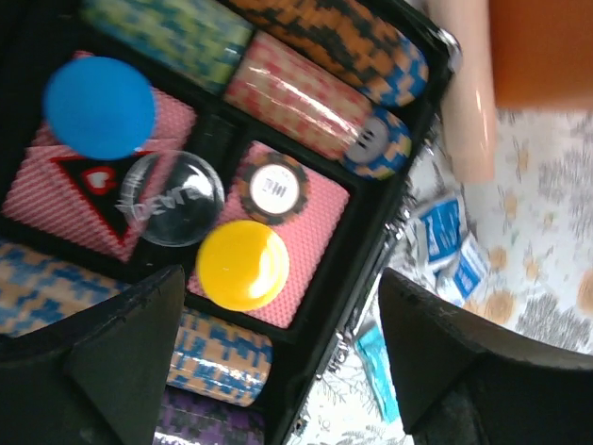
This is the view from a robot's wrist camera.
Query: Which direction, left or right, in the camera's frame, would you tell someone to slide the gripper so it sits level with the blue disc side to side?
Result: left
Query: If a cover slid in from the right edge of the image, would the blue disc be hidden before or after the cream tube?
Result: after
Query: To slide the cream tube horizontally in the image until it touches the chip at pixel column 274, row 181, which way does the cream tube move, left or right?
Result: left
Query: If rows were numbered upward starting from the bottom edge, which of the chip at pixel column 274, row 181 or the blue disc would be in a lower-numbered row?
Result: the chip
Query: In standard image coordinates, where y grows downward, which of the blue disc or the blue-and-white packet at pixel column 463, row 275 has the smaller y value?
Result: the blue disc
